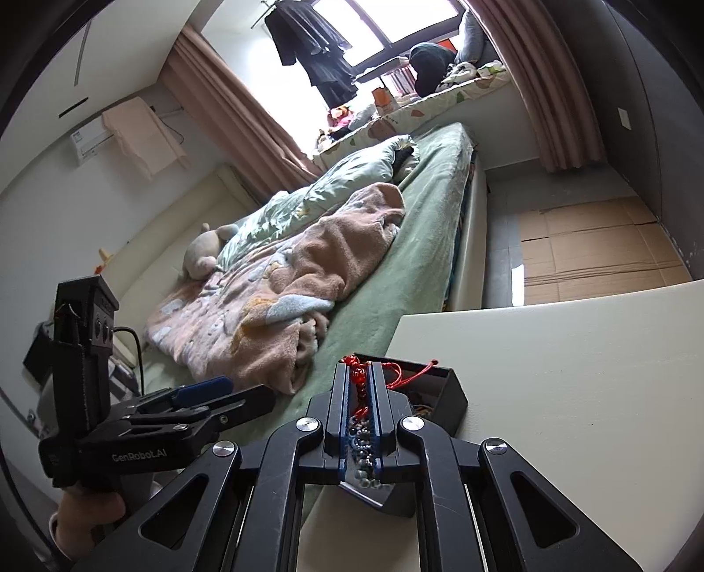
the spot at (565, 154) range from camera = 0.94 metres.
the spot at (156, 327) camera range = 1.22 metres.
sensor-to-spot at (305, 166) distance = 1.83 metres.
